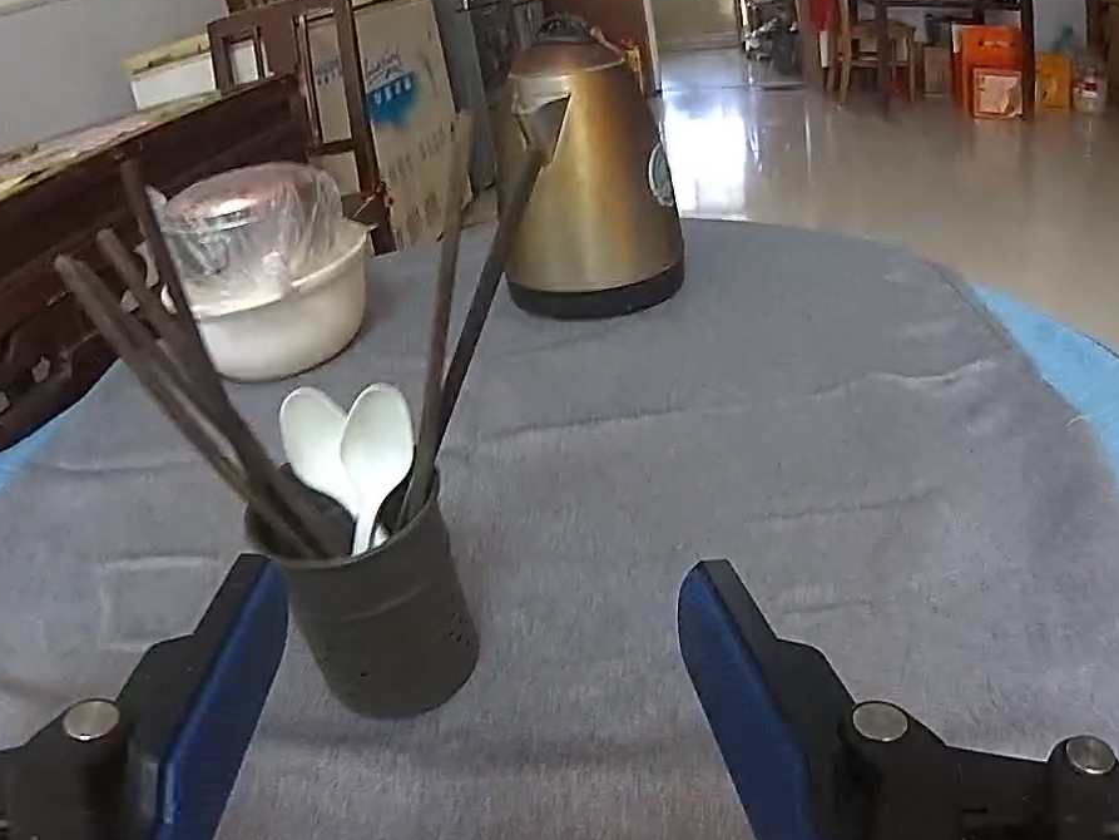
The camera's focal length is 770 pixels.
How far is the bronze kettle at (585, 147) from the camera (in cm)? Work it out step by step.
True size ≈ 21.8 cm
Opposite edges: (577, 40), (600, 316)
Size in pixels = √((600 − 577)² + (316 − 40)²) = 277 px
Depth = focal length × true size ÷ size in pixels = 770 × 21.8 ÷ 277 = 60.6 cm
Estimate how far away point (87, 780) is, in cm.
7.0
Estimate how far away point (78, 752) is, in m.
0.073
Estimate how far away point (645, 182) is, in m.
0.579
